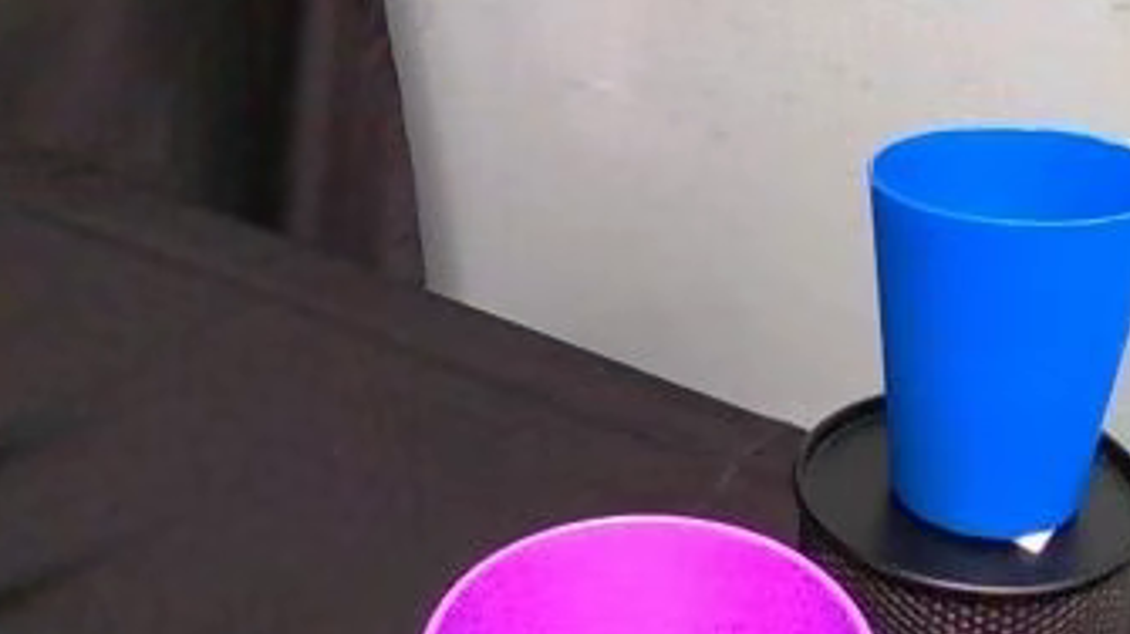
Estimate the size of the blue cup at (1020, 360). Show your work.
True size ≈ 9.5 cm
Opposite edges: (1020, 129), (1020, 534)
Size in pixels = 534 - 129 = 405 px
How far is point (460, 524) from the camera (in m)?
0.481
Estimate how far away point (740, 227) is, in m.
0.866
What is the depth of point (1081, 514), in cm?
31.2
